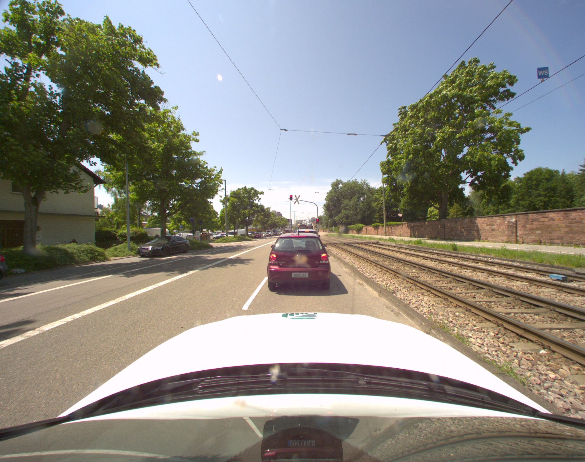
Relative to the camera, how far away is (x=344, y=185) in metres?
69.6

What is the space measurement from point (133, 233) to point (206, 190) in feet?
26.1

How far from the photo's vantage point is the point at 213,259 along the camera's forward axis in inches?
488

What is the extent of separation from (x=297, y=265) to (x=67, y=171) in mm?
13082

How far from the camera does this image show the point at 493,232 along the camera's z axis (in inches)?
651

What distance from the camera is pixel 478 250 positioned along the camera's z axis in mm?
11029

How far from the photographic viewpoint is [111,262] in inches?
511

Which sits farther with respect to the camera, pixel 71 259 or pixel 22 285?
pixel 71 259

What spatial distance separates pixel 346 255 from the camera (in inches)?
537

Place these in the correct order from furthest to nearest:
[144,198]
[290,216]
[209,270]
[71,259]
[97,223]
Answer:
[290,216] → [97,223] → [144,198] → [71,259] → [209,270]

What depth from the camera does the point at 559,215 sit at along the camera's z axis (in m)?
12.3

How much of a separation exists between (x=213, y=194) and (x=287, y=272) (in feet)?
65.2

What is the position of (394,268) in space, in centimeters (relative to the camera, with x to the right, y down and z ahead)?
(387, 151, 867)

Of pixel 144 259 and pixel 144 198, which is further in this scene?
pixel 144 198

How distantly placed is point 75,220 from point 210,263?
55.8 ft

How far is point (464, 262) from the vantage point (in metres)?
9.67

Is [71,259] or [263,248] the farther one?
[263,248]

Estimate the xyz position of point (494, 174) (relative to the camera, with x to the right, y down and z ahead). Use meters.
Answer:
(18.71, -5.14, 20.73)

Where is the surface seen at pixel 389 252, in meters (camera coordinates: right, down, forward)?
(6.16, 1.47, 14.50)

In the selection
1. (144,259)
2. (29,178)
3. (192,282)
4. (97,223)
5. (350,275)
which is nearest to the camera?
(192,282)

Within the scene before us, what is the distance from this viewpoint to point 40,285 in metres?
7.34

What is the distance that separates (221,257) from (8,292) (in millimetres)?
7592

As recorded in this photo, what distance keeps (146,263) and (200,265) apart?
4.83 metres
